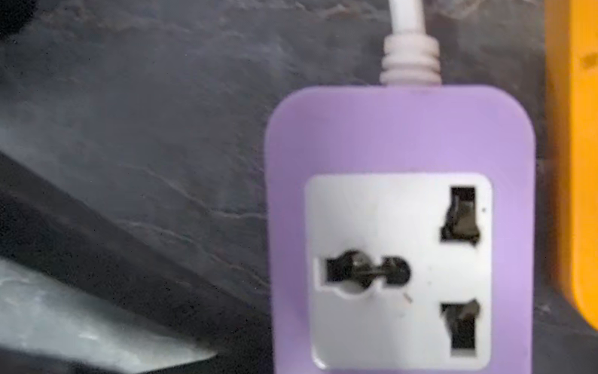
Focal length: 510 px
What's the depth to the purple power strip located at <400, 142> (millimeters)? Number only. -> 90
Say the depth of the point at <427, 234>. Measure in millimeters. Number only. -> 88
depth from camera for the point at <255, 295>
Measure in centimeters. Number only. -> 13.3
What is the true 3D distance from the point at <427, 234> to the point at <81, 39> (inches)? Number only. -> 3.9
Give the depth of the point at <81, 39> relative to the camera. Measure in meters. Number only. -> 0.148
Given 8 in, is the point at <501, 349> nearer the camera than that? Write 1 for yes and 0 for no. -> 1
